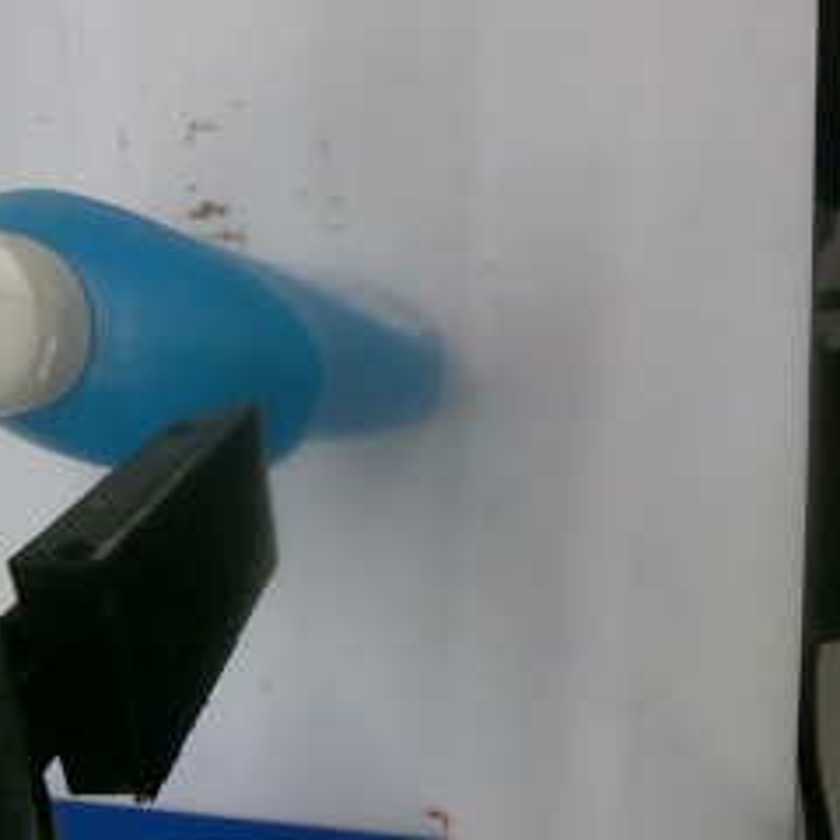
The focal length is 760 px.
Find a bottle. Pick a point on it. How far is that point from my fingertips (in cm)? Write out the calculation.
Where the fingertips would meet: at (555, 471), depth ~ 11.4 cm
Bottle: at (54, 320), depth ~ 12.8 cm
Ahead = object depth - fingertip depth = 12.8 - 11.4 = 1.4 cm
Right of the fingertips ~ -8.3 cm
Down from the fingertips ~ -2.4 cm
Distance = sqrt(ahead**2 + right**2 + down**2) = sqrt(1.4**2 + (-8.3)**2 + (-2.4)**2) = 8.8 cm
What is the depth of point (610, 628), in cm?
30.7
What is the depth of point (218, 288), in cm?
15.0
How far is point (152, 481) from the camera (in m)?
0.08
